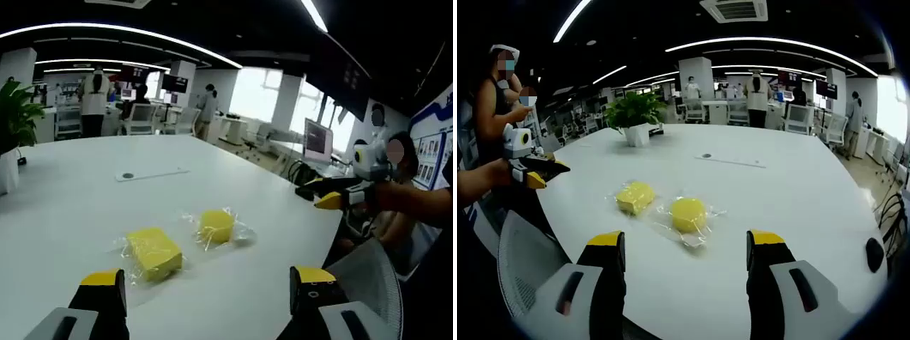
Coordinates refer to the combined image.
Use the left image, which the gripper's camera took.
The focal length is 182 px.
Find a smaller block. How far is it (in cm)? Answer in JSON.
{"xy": [217, 226], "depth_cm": 37.5}
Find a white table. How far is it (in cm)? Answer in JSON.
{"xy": [58, 229], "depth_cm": 28.4}
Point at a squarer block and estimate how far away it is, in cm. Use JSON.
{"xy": [154, 253], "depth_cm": 27.1}
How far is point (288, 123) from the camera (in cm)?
451.9
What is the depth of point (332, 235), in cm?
47.9
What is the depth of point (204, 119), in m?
3.658
